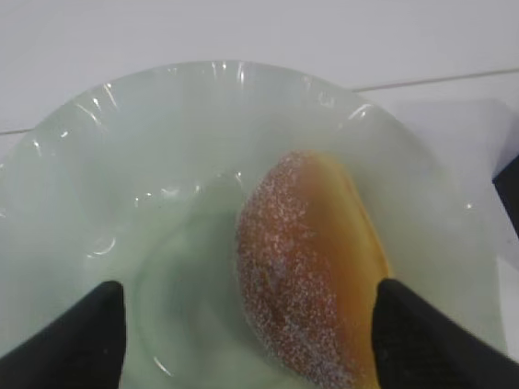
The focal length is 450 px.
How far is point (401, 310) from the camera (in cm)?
10.0
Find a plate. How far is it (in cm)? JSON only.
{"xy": [58, 226], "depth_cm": 20.9}
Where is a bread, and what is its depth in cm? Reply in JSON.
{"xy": [310, 268], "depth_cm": 17.0}
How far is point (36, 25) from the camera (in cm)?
30.4
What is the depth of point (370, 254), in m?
0.18
